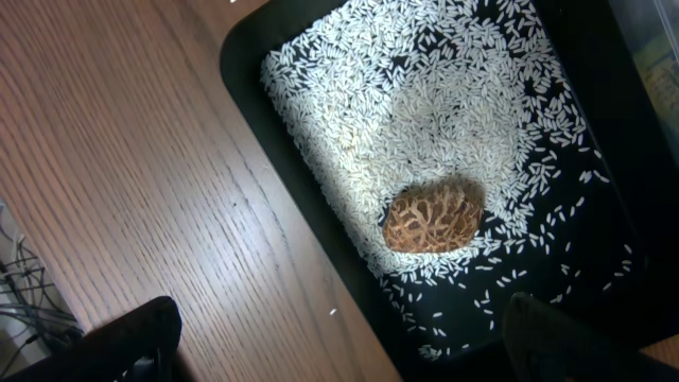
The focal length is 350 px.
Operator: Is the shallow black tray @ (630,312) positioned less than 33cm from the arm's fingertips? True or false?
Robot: true
